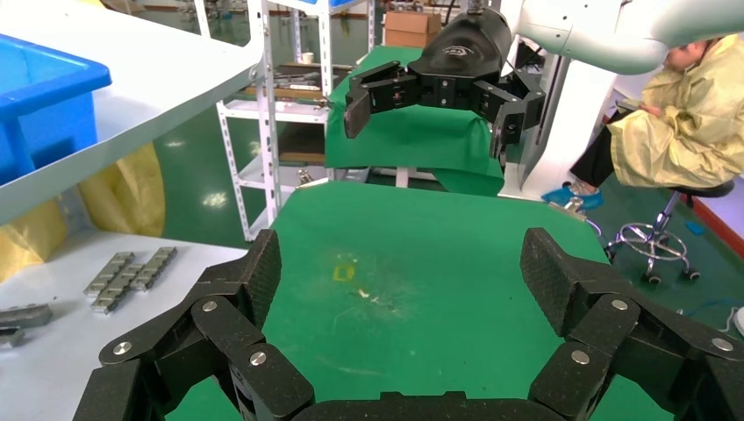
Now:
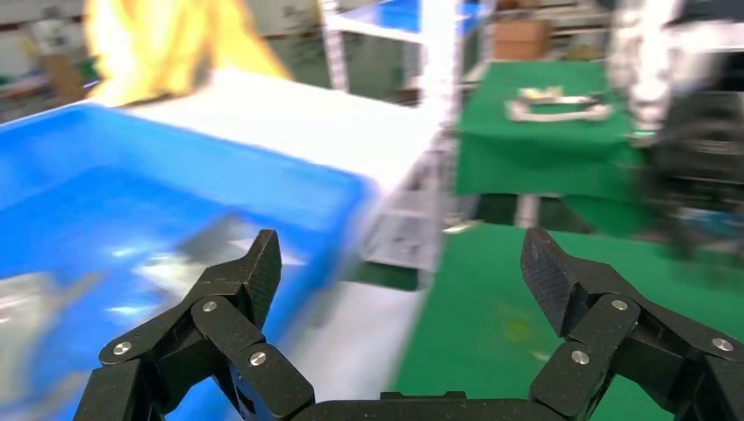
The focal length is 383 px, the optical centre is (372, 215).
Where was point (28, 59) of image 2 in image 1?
out of view
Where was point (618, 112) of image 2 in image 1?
hidden
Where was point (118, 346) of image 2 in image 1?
on the gripper
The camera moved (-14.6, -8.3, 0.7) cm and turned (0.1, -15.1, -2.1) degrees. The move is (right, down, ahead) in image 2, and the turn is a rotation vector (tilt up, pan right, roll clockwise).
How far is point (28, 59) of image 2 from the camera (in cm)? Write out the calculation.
Same point in image 1: out of view, so can't triangulate
Depth: about 314.0 cm
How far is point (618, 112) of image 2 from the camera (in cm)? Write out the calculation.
Same point in image 1: hidden, so can't triangulate
Depth: about 95.5 cm
